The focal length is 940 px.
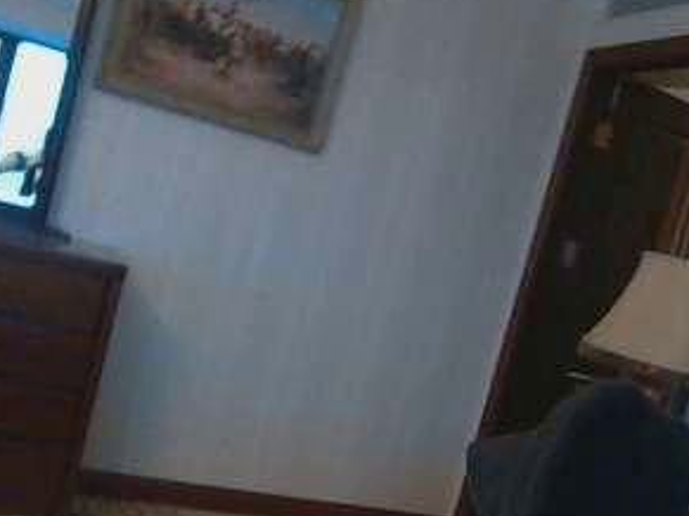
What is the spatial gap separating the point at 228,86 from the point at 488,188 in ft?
3.53

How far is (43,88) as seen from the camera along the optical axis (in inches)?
123.90

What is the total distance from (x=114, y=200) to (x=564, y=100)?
178.2 centimetres

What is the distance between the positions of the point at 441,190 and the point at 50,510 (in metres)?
1.80

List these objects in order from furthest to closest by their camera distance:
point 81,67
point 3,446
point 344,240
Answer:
point 344,240, point 81,67, point 3,446

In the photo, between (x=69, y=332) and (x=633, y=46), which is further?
(x=633, y=46)

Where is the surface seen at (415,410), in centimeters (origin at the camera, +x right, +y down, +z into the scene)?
(28.6, 61.3, 370.9)

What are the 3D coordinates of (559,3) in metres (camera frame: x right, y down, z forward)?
(0.853, -1.003, 3.706)

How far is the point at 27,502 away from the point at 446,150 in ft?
6.34

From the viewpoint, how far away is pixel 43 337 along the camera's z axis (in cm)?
278.8

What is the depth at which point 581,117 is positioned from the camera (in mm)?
3633

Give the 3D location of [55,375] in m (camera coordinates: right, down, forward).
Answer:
(-0.837, 0.347, 2.808)

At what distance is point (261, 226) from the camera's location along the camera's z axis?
344.5 cm

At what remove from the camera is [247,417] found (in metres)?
3.51

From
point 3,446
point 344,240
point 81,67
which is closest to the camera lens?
point 3,446

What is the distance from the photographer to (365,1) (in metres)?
3.46

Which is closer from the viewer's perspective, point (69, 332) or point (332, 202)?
point (69, 332)

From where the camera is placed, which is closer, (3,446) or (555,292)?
(3,446)

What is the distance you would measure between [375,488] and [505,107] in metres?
1.60

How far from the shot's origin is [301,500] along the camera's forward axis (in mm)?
3596

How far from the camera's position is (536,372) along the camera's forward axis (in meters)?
3.64

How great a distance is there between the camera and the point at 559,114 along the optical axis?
376.4 cm

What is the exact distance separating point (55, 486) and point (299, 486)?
1.03 metres
